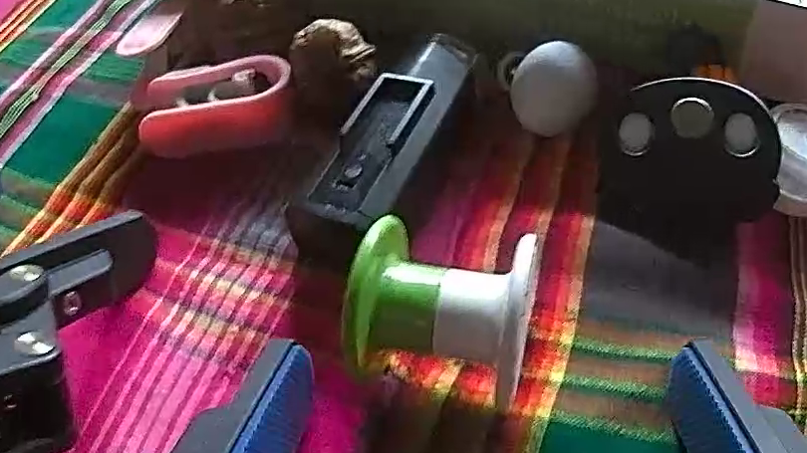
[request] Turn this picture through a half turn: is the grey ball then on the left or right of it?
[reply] Left.
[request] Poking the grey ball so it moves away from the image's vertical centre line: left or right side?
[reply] Left.
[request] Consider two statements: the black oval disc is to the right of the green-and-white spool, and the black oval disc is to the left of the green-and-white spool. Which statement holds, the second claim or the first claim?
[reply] The first claim.
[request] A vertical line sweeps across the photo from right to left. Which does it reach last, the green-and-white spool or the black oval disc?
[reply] The green-and-white spool.
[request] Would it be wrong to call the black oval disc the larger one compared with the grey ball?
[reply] No.
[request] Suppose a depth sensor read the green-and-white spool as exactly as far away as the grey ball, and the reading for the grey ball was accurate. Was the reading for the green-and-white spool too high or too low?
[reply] Too high.
